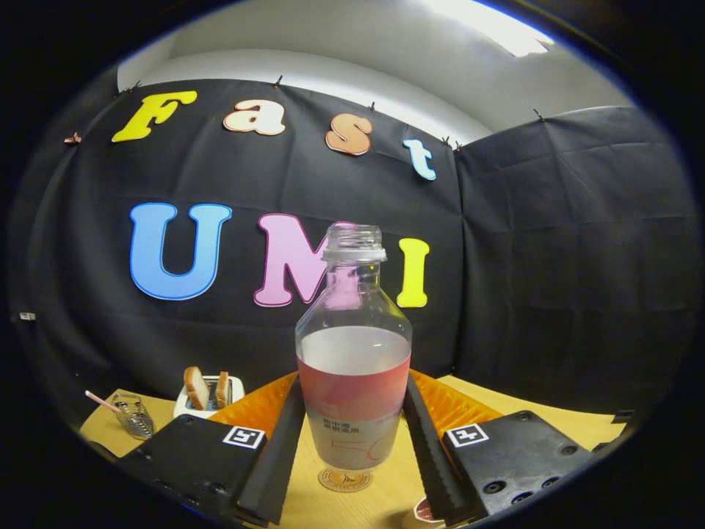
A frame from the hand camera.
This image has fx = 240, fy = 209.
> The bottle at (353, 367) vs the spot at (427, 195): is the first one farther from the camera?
no
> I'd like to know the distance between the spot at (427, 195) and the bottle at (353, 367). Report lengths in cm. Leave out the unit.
105.8
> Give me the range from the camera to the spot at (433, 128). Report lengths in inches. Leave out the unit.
47.7
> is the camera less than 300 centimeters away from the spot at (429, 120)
yes
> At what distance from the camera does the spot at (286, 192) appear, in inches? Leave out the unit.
26.7
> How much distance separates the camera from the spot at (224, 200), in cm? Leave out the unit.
58.1
